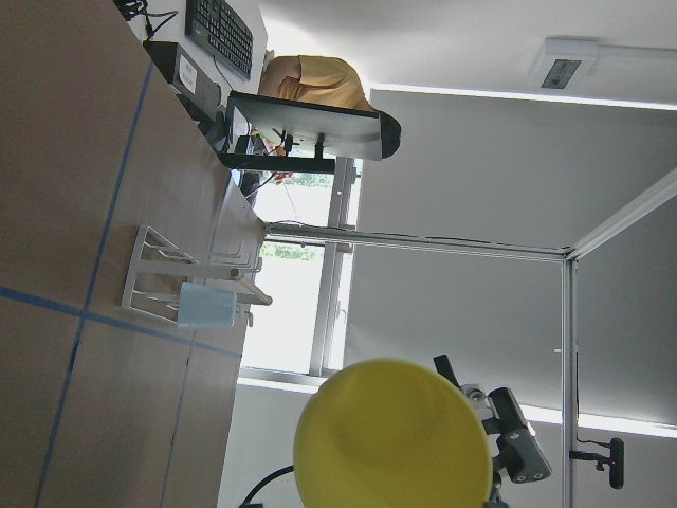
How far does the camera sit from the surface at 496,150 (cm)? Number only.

275.9

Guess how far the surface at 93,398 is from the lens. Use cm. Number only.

70.1

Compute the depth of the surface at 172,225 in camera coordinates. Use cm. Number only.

90.0

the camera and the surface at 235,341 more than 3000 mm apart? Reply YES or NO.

NO.

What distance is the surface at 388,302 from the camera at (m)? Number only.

2.638

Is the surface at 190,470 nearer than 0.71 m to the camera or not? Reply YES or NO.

NO.

